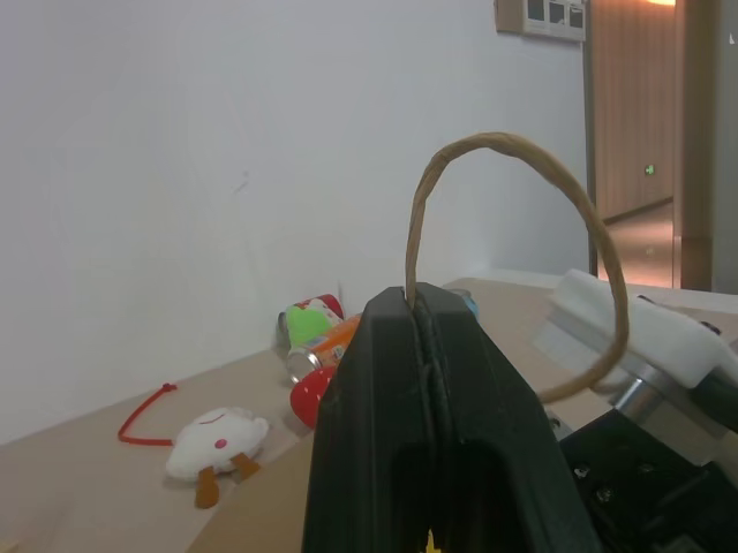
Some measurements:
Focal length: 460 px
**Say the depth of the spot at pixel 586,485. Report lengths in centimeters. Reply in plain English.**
From where the picture was taken, the spot at pixel 586,485 is about 14.5 centimeters away.

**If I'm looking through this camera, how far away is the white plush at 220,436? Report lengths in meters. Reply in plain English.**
The distance from the camera to the white plush at 220,436 is 0.406 meters.

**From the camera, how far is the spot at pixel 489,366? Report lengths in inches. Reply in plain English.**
The distance from the camera to the spot at pixel 489,366 is 2.6 inches.

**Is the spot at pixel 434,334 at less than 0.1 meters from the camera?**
yes

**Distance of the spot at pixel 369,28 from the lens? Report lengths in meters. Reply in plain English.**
From the lens, the spot at pixel 369,28 is about 0.782 meters away.

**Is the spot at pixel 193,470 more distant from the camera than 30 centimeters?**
yes

